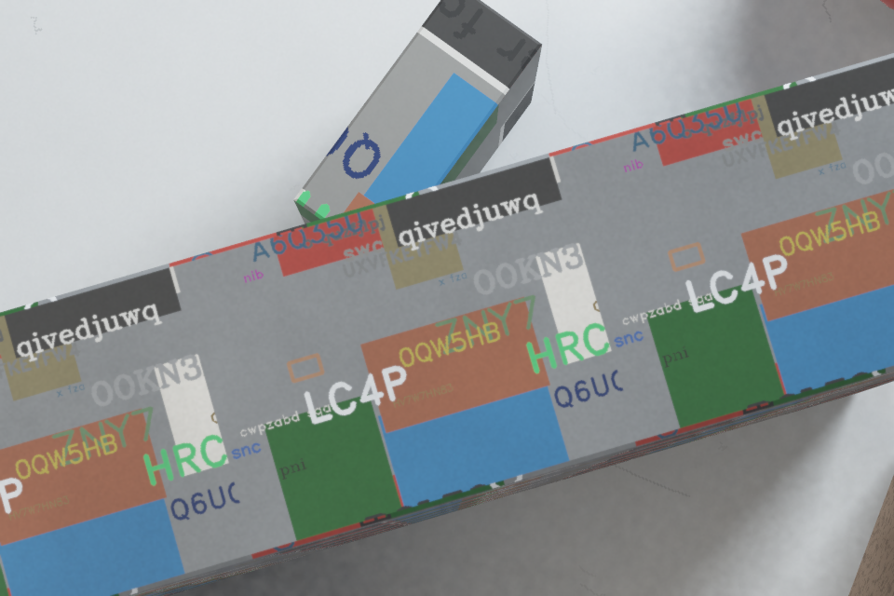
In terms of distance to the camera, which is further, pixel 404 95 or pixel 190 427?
pixel 404 95

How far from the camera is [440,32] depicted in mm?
627

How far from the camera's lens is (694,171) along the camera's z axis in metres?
0.407

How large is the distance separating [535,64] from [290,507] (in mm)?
269

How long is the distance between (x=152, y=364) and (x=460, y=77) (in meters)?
0.238

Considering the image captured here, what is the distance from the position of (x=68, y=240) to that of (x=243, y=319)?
31.5cm

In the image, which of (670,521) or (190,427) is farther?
(670,521)

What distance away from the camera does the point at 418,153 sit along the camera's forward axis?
2.048 ft

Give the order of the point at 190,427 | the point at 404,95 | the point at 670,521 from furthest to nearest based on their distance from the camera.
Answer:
the point at 670,521 → the point at 404,95 → the point at 190,427

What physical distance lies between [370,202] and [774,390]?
0.235 meters

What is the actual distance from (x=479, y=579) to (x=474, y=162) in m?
0.121

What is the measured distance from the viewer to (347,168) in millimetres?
624

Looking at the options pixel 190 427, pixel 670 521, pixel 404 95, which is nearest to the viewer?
pixel 190 427

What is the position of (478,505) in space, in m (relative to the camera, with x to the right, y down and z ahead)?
(0.009, 0.060, 0.703)

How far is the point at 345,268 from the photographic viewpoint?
15.96 inches

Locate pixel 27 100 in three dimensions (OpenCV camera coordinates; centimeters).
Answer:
(-12.2, -5.8, 71.4)

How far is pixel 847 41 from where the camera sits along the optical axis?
2.347 ft

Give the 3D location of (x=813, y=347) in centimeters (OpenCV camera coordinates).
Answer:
(6.1, 0.8, 40.4)

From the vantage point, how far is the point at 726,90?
2.343 ft

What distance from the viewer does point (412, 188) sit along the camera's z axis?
0.623 metres

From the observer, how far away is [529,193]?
40.7cm

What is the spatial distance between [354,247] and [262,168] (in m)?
0.310
